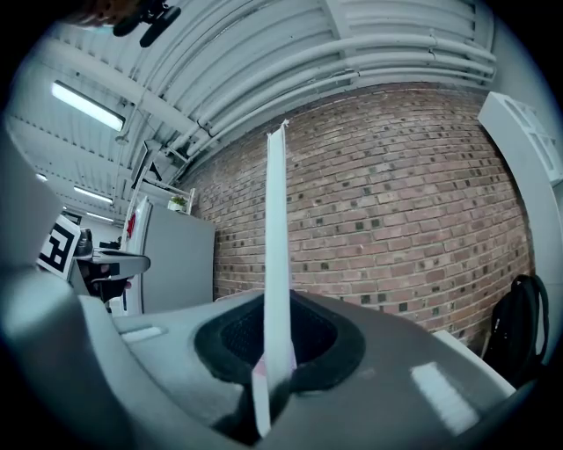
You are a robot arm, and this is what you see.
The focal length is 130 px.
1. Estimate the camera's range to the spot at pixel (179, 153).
approx. 141.0cm
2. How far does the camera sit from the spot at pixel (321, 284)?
approx. 62.2cm
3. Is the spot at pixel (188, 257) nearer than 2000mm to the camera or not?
yes
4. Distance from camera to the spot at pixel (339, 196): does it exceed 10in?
yes
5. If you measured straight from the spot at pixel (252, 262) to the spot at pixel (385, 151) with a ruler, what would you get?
approx. 107.8cm
